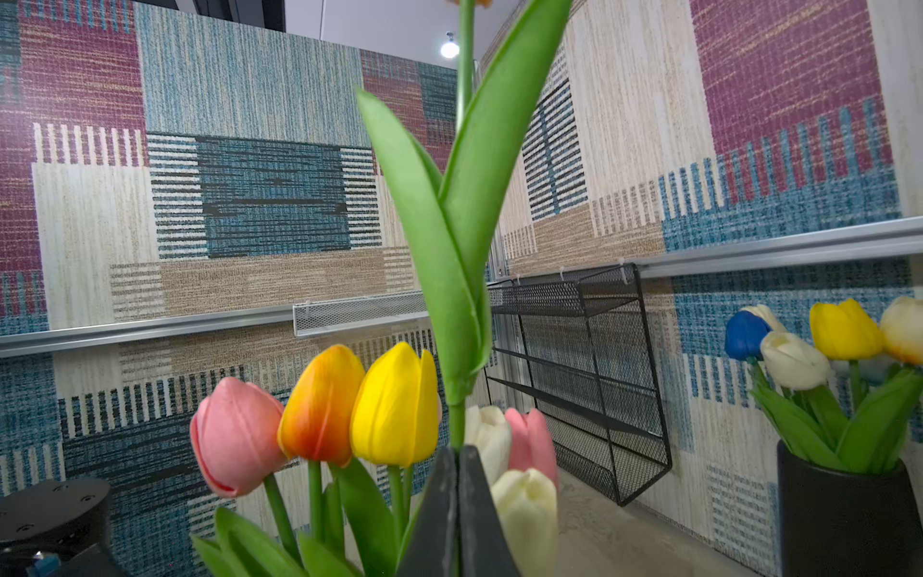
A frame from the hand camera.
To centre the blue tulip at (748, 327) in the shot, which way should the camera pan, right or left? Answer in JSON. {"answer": "right"}
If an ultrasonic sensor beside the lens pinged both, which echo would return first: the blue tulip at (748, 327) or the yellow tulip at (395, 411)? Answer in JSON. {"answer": "the yellow tulip"}
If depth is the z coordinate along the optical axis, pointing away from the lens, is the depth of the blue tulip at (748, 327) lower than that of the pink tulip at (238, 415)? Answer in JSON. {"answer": "no"}
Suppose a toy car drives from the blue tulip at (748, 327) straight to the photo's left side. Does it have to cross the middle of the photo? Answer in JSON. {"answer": "yes"}
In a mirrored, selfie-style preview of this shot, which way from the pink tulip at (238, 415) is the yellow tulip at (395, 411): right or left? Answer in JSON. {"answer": "left"}
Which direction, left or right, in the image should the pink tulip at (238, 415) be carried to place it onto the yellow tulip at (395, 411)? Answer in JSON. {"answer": "right"}
